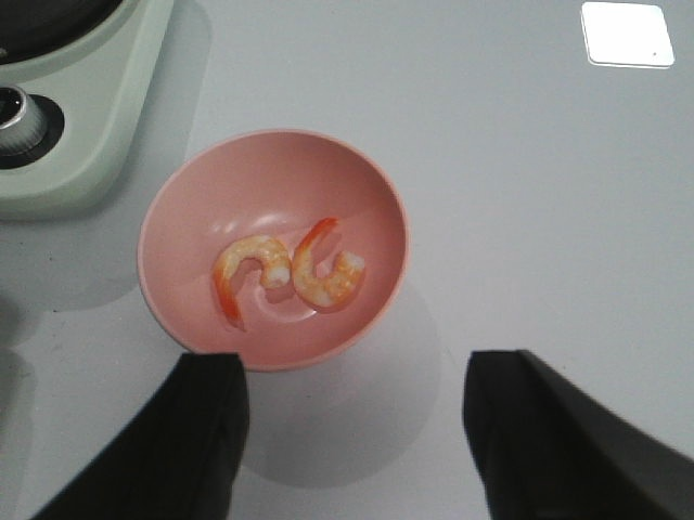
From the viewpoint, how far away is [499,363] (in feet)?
0.332

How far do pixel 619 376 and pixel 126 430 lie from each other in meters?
0.285

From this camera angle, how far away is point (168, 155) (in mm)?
364

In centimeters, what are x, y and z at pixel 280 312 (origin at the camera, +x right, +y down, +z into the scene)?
(-3.6, 3.7, 30.4)

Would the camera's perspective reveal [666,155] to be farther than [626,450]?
Yes

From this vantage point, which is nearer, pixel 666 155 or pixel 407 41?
pixel 666 155

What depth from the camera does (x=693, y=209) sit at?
13.57 inches

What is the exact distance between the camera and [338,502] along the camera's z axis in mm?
271

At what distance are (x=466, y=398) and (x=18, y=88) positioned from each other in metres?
0.289

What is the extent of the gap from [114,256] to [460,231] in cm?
21.5

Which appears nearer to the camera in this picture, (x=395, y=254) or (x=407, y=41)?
(x=395, y=254)

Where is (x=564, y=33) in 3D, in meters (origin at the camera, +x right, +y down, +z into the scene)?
(0.170, -0.165, 0.415)

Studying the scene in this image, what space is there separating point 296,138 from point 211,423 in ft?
0.744

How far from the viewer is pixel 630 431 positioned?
0.078 meters

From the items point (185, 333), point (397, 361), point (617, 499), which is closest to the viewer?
point (617, 499)

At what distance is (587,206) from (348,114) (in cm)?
17.1

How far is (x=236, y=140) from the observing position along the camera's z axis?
0.293 m

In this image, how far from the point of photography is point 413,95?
0.387m

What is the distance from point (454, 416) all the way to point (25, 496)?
0.735 feet

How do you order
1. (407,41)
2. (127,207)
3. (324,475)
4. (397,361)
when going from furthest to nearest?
1. (407,41)
2. (127,207)
3. (397,361)
4. (324,475)

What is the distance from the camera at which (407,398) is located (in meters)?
0.292

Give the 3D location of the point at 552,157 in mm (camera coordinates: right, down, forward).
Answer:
(141, -61, 363)

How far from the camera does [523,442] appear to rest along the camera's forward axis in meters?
0.085
